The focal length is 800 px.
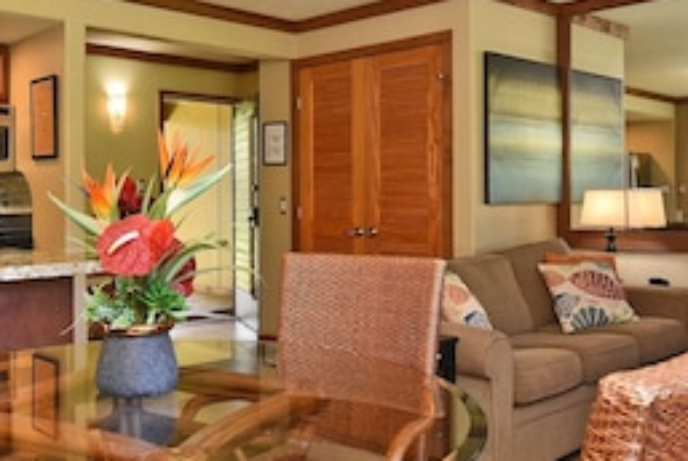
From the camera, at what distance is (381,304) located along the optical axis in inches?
84.4

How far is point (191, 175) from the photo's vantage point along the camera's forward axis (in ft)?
5.41

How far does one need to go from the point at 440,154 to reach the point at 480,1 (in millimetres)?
939

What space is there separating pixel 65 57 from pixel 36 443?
3425 millimetres

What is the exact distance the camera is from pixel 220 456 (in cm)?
143

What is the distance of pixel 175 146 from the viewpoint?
164 cm

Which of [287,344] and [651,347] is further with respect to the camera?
[651,347]

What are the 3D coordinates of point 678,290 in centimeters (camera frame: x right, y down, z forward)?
(184, 33, 475)

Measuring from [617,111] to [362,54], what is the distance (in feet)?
6.33

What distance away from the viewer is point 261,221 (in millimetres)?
6117

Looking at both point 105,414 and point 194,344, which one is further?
point 194,344

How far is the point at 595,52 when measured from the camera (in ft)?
18.9

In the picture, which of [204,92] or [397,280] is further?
[204,92]

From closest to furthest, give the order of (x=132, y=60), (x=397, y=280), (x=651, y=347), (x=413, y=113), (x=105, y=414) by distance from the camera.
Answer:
(x=105, y=414), (x=397, y=280), (x=651, y=347), (x=413, y=113), (x=132, y=60)

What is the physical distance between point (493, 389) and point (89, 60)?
13.8ft

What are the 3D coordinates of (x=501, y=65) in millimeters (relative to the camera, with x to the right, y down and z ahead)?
(939, -1014, 5028)

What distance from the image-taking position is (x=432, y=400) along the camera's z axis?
183 centimetres

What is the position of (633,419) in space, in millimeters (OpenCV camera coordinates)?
(254, 168, 757)

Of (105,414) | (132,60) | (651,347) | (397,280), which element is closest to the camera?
(105,414)

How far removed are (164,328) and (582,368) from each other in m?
2.44

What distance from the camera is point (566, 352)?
3632 millimetres

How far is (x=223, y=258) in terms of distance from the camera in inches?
318

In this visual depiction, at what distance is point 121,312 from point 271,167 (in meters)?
4.37
